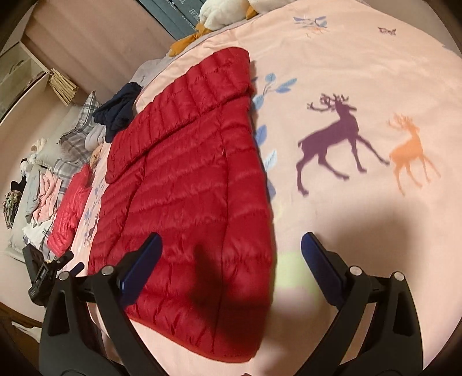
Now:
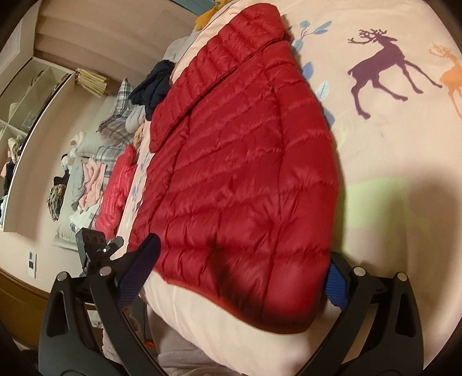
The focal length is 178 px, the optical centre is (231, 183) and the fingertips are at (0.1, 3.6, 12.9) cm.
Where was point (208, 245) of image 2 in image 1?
[161, 293]
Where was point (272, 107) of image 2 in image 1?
[221, 173]
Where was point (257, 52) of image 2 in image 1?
[218, 105]
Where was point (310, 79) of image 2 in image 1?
[261, 145]
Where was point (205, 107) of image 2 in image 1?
[161, 153]
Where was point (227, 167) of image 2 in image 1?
[177, 224]
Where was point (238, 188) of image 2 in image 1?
[187, 248]
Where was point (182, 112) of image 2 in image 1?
[140, 151]
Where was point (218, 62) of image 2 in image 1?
[181, 107]
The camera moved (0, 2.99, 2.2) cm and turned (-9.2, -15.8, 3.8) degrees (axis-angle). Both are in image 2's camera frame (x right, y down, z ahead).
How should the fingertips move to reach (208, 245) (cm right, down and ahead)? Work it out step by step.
Same point in image 1: (161, 293)
Lens distortion: too large to triangulate
Estimated depth ~ 13.5 cm
Right of the camera ~ -1.8 cm
Down from the camera ~ 5.0 cm
From the fingertips = (right, down, depth) - fingertips = (-1.8, 5.0, 13.5) - (0.1, 3.6, 12.9) = (-1.9, 1.4, 0.6) cm
If I closed now, would that point be between the fingertips? maybe
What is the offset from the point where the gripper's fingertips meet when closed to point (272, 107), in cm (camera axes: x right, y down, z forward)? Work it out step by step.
Same point in image 1: (221, 173)
Lens distortion: too large to triangulate
Estimated depth ~ 15.2 cm
Right of the camera ~ 3.8 cm
Down from the camera ~ -7.0 cm
From the fingertips = (right, down, depth) - fingertips = (3.8, -7.0, 15.2) - (0.1, 3.6, 12.9) = (3.7, -10.6, 2.3) cm
If I closed now, would that point be between the fingertips? no
